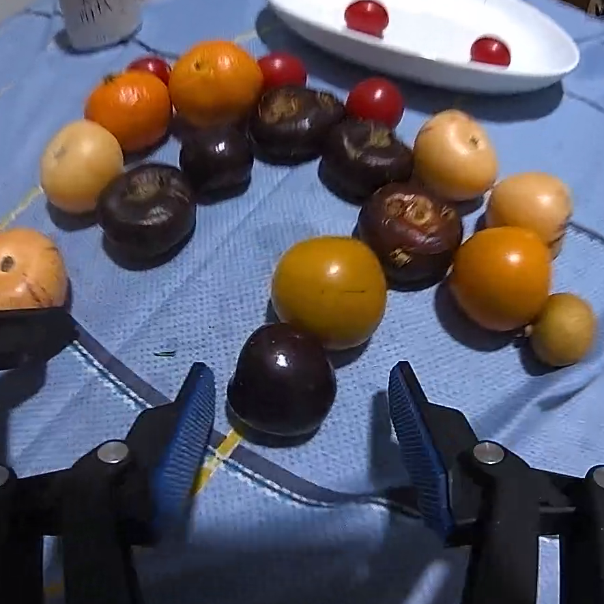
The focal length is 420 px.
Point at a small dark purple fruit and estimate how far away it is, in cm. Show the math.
Location: (282, 379)
Edge pixels: (236, 367), (332, 403)
Span in the image = sqrt((332 - 236)^2 + (403 - 367)^2) = 103 px
True span ≈ 2.8 cm
Depth = focal length * true span / span in the image = 420 * 2.8 / 103 = 11.4 cm
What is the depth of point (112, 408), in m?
0.126
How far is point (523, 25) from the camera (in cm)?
30.2
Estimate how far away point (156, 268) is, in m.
0.160
